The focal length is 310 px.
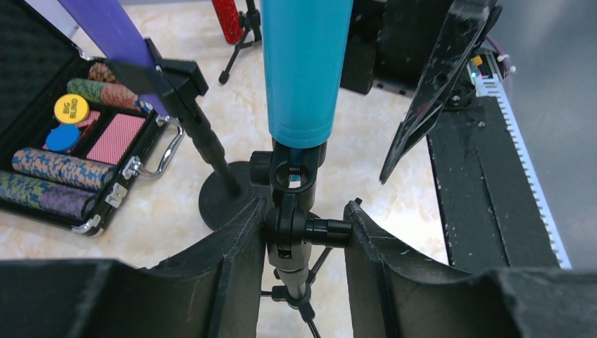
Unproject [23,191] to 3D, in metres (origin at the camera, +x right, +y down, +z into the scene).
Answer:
(-0.375, 0.030, 0.402)

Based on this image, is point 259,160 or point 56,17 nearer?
point 259,160

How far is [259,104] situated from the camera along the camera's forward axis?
509mm

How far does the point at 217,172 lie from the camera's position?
1.138 feet

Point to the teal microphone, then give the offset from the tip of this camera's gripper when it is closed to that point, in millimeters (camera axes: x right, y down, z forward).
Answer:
(306, 63), offset (1, -57, -39)

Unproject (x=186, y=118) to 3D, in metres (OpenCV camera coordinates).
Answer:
(-0.100, -0.043, 0.260)

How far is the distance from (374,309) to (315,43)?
84 millimetres

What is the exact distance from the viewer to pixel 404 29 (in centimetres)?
20.6

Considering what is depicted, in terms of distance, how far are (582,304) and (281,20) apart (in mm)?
100

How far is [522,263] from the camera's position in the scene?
0.343m

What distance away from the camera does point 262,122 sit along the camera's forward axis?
0.489 meters

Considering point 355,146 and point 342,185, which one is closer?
point 342,185

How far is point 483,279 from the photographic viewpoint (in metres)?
0.034

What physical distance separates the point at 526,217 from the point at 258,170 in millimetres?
375

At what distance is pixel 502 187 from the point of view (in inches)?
15.42

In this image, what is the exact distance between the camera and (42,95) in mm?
505

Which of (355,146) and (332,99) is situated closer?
(332,99)

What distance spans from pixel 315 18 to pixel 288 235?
0.264ft
